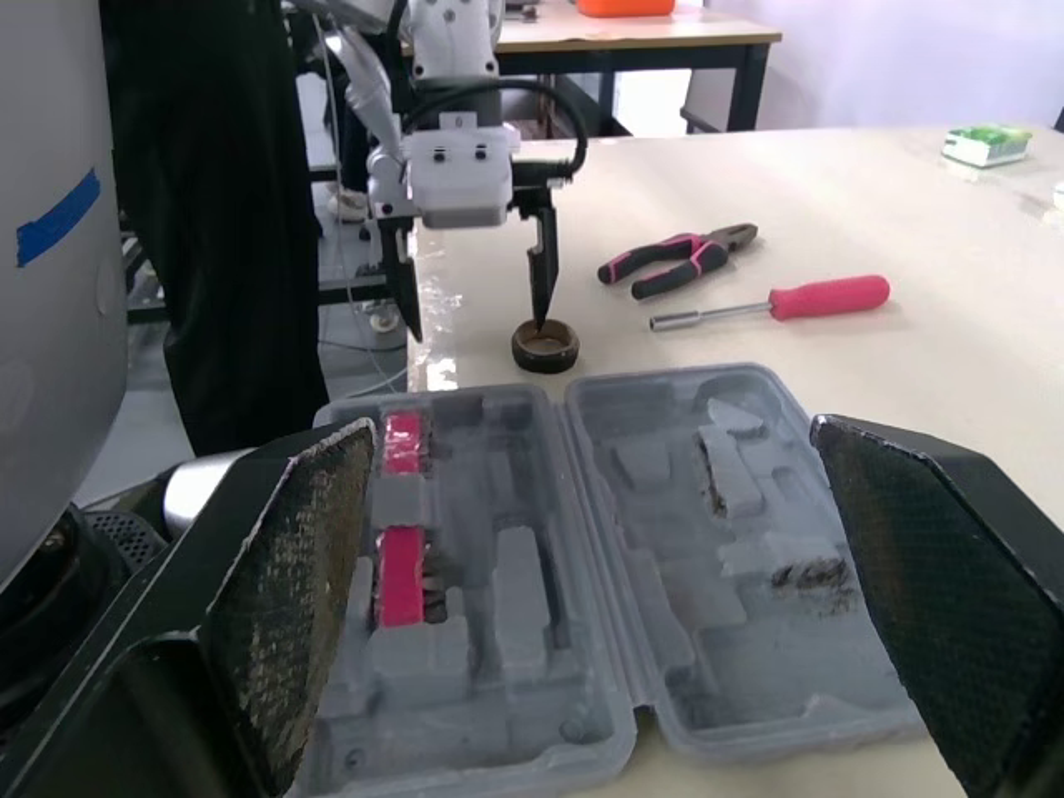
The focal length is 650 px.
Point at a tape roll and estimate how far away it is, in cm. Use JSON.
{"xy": [549, 349], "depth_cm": 39.5}
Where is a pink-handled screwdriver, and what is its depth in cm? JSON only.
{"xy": [848, 295], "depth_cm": 42.0}
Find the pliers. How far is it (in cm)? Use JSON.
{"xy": [707, 253], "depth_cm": 47.0}
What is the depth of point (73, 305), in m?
0.202
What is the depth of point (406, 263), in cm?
38.2
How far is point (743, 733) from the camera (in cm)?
20.6
